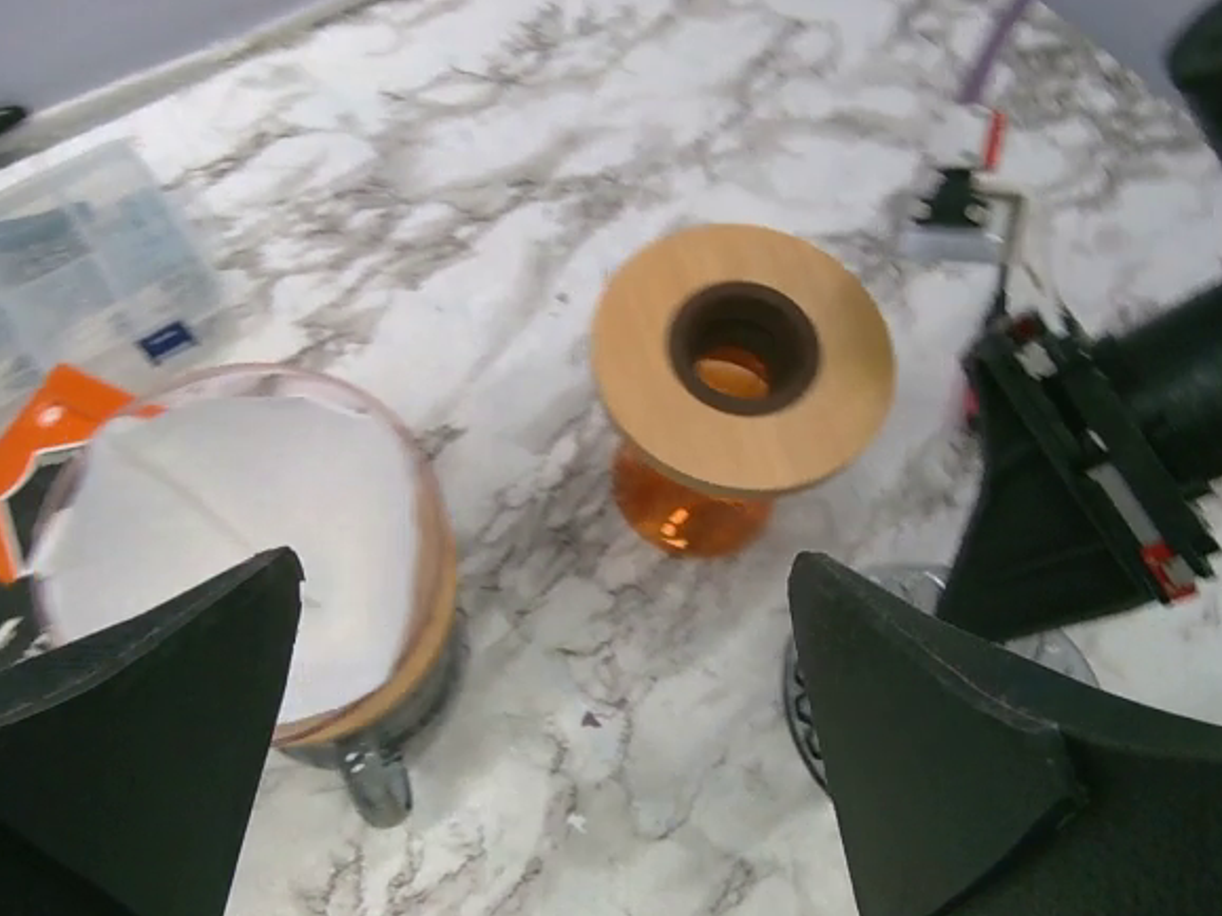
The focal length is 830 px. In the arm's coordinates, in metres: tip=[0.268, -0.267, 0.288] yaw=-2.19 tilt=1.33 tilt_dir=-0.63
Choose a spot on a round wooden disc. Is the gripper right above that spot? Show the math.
Round wooden disc: pixel (792, 446)
Spot straight below the gripper: (541, 755)
Gap right in the picture ≈ 0.092 m
Gap up in the picture ≈ 0.094 m
Picture right, in the arm's axes = (cos(yaw), sin(yaw)) = (cos(-2.19), sin(-2.19)) = (-0.580, -0.814)
Picture up, in the arm's axes = (-sin(yaw), cos(yaw)) = (0.814, -0.580)
Move = gap right × picture right + gap up × picture up = 0.092 × (-0.580, -0.814) + 0.094 × (0.814, -0.580) = (0.023, -0.129) m
Target = tip + move = (0.268, -0.267) + (0.023, -0.129) = (0.291, -0.396) m
Length of the move = √(0.023² + (-0.129)²) = 0.131 m
Lined up (within 0.02 m)? 0.131 ≥ 0.02, so no
